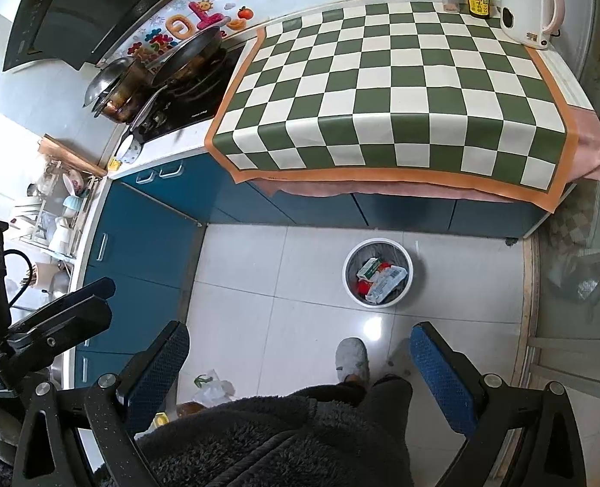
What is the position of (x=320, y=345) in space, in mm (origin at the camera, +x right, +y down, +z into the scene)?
(92, 469, 1173)

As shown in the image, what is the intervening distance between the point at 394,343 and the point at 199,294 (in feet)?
3.77

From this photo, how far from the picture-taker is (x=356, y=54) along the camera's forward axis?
53.8cm

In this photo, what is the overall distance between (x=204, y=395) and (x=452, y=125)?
165.9cm

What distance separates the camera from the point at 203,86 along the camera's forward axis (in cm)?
73.1

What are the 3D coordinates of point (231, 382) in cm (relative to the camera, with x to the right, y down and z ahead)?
(-37.5, 75.3, 128.0)

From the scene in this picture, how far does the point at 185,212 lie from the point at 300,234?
0.68 metres

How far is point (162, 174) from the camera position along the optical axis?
0.90 m

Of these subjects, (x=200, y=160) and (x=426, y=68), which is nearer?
(x=426, y=68)

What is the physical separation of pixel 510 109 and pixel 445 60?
192mm

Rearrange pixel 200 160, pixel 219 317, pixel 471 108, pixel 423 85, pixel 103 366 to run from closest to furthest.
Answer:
pixel 471 108, pixel 423 85, pixel 200 160, pixel 103 366, pixel 219 317

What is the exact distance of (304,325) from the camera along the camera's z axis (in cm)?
123.1

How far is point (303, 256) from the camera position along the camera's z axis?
1.34 metres

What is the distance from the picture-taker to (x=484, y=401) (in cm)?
6.3

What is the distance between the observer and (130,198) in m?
1.12

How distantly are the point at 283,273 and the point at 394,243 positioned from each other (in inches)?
24.83

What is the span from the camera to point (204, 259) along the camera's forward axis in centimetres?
160.8

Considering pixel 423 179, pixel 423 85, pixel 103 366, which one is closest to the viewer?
pixel 423 85

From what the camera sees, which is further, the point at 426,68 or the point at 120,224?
the point at 120,224

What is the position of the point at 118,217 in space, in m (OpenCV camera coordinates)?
(-0.868, -0.127, 1.065)

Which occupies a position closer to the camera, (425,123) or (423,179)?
(425,123)

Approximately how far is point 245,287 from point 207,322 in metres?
0.33

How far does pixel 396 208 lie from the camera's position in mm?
907
